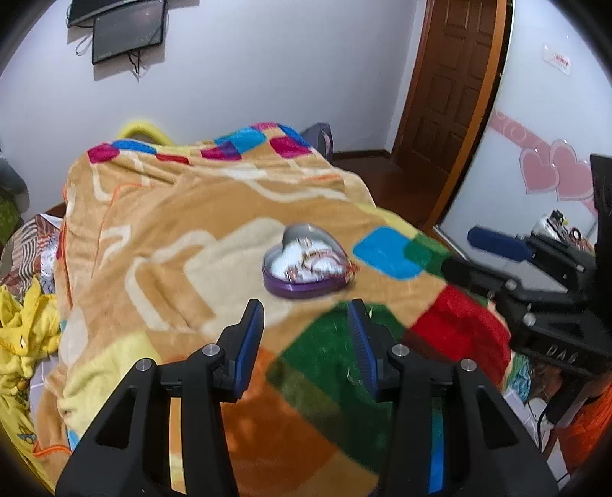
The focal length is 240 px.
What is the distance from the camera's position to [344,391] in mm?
182

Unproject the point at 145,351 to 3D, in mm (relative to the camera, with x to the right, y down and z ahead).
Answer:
(-140, 92, 155)

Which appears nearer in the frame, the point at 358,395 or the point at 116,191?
the point at 358,395

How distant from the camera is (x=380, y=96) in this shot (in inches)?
64.32

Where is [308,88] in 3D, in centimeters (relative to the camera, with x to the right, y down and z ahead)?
(1.2, -106.5, 132.4)

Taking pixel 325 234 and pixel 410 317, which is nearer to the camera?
pixel 410 317

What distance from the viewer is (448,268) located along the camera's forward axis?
127 millimetres

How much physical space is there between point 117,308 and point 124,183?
368 millimetres

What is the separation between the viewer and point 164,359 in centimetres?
15.7

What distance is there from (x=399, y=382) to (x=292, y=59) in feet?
5.27

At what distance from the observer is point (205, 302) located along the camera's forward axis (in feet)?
0.79

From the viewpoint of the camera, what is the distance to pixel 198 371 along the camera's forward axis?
6.5cm

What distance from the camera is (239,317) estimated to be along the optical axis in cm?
23.5

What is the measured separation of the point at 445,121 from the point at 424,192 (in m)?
0.64

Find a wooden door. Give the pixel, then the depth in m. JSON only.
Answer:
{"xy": [451, 88], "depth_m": 1.243}

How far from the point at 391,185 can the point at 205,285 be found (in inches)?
69.45

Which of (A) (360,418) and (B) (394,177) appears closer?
(A) (360,418)

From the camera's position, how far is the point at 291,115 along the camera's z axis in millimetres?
1421
